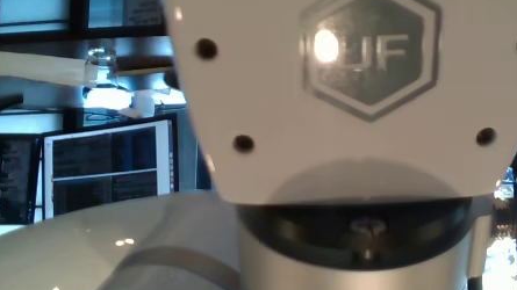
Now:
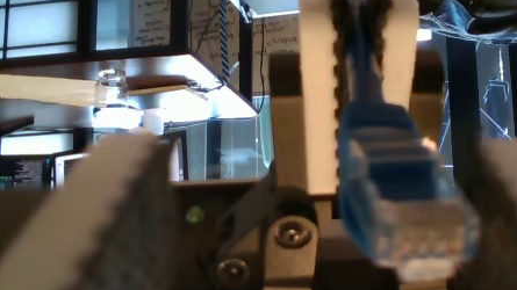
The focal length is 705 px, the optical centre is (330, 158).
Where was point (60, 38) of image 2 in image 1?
[52, 16]
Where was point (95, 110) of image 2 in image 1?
[85, 90]
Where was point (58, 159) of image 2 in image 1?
[47, 139]
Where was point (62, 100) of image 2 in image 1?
[51, 78]
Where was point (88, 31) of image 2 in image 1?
[81, 10]
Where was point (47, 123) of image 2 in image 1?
[36, 102]
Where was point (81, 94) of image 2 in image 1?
[70, 73]
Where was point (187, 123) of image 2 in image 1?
[179, 106]
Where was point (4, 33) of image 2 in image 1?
out of view
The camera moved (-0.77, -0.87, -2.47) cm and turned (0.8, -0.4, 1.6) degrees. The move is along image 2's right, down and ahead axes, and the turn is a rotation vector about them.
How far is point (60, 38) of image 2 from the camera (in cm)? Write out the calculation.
Match in image 1: (52, 16)
Lens distortion: small
With the camera's turn undone = (52, 16) rotated by (-0.8, 0.4, -1.6) degrees = (55, 34)
Parallax in x = 55 − 60 = -5 px, too small to triangulate
Depth ≈ 255.2 cm
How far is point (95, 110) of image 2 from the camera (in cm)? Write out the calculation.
Match in image 1: (85, 90)
Lens distortion: small
With the camera's turn undone = (85, 90) rotated by (-0.8, 0.4, -1.6) degrees = (89, 107)
Parallax in x = 89 − 95 = -6 px, too small to triangulate
Depth ≈ 201.5 cm
